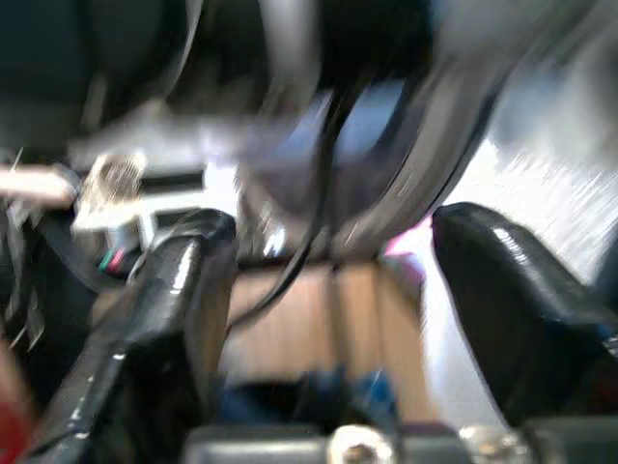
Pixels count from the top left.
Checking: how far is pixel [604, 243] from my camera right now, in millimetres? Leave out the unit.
197
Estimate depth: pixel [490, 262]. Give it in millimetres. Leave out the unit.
73
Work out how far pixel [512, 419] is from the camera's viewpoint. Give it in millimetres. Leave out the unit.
72
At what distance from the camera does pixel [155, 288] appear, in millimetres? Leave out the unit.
63
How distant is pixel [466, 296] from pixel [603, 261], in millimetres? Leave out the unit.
161
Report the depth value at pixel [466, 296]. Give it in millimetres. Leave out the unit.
83
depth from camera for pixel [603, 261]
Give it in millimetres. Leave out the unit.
195
